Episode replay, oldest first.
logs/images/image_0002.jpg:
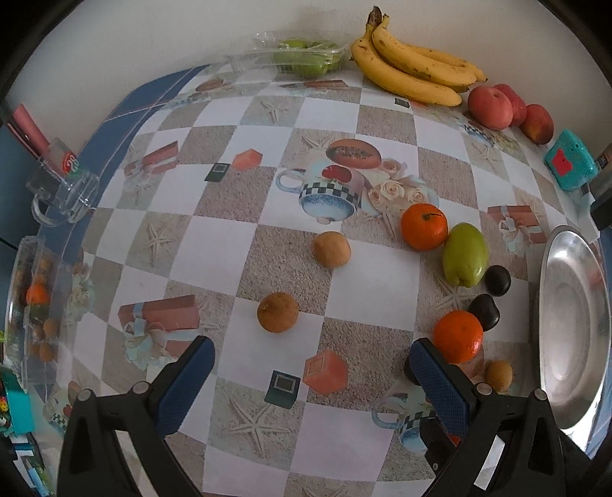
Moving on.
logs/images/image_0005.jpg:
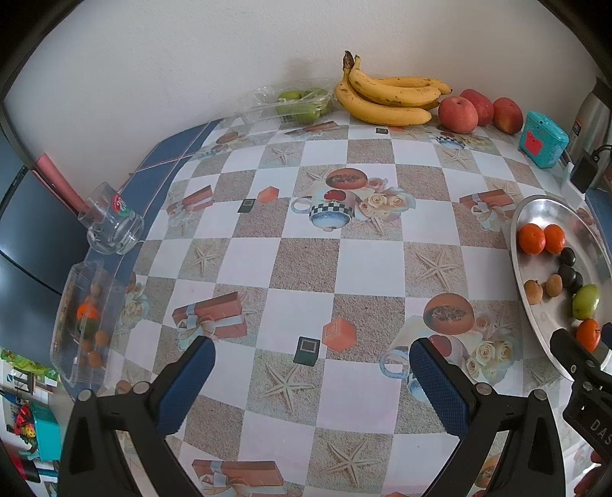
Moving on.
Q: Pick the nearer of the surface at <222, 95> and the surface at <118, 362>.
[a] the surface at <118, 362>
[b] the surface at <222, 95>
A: [a]
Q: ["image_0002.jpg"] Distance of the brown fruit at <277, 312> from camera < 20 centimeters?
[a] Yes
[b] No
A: [a]
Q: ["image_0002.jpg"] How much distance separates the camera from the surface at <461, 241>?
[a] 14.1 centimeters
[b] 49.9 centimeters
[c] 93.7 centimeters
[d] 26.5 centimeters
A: [a]
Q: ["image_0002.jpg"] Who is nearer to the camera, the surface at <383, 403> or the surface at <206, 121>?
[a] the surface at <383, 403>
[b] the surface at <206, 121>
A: [a]
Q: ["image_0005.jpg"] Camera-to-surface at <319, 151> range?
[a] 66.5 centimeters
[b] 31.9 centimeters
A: [b]
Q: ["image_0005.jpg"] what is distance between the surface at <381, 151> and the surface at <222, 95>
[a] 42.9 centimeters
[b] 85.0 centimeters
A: [a]
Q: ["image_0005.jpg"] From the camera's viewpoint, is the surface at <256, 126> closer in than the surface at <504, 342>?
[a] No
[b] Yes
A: [a]
